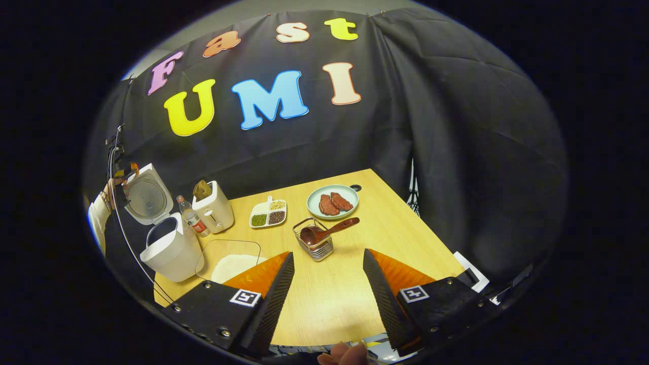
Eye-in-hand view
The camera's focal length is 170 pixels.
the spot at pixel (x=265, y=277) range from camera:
97 mm.
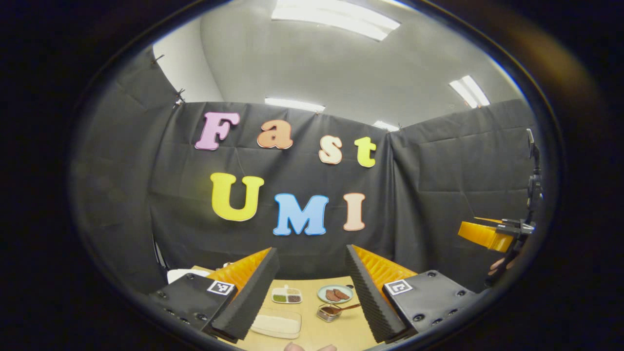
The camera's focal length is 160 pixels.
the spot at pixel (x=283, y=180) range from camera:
1011 mm.
